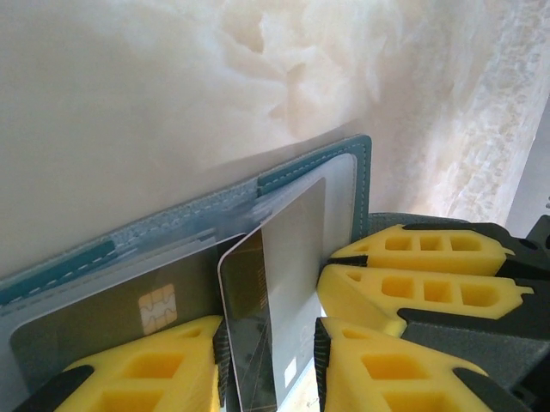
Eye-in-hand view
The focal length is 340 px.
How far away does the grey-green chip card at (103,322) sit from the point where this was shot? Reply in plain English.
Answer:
It's about 0.070 m away.
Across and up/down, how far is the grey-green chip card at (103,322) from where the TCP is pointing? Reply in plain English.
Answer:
0.035 m to the left and 0.020 m up, roughly.
